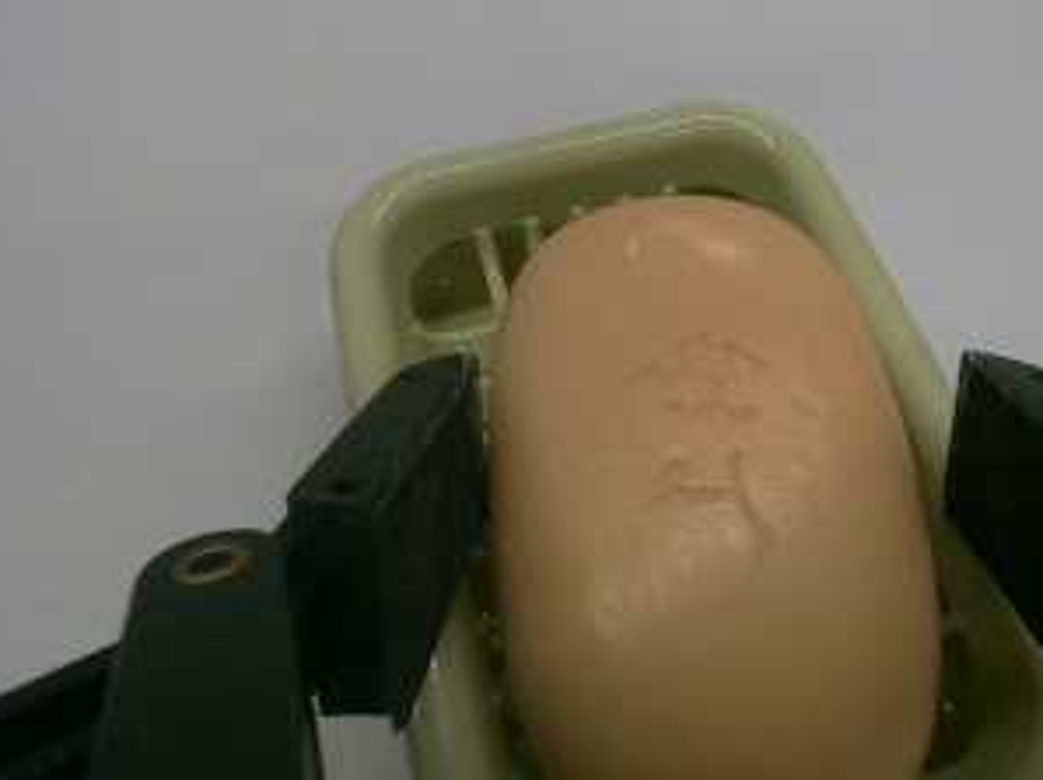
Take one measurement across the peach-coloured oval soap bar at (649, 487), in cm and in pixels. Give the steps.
True size ~ 4.7 cm
Edge pixels: (491, 487), (915, 487)
Apparent size = 915 - 491 = 424 px
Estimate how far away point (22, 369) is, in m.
0.144
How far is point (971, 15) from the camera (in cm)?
19.8
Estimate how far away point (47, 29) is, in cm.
18.4
